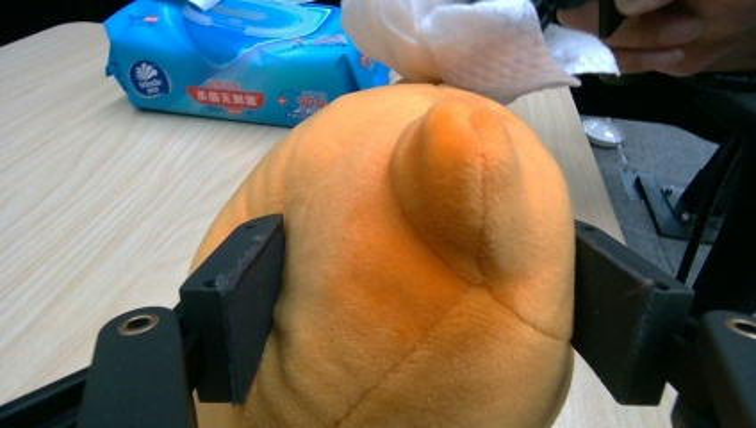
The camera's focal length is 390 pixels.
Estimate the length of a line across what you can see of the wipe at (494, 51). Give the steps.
True size ≈ 7.1 cm
Opposite edges: (362, 51), (608, 51)
Apparent size = 608 - 362 = 246 px
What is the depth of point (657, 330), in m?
0.066
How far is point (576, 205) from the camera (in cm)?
24.9
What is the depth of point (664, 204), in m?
1.215
